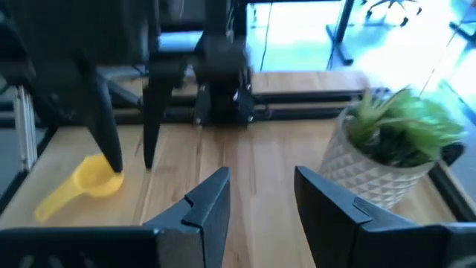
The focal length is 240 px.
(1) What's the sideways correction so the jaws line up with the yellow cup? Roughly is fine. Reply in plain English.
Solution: The left/right gap between the gripper fingers and the yellow cup measures 262 millimetres left.
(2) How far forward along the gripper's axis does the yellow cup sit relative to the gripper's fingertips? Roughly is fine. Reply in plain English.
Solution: Only counting the approach direction, the yellow cup is forward of the fingertip plane by 254 millimetres.
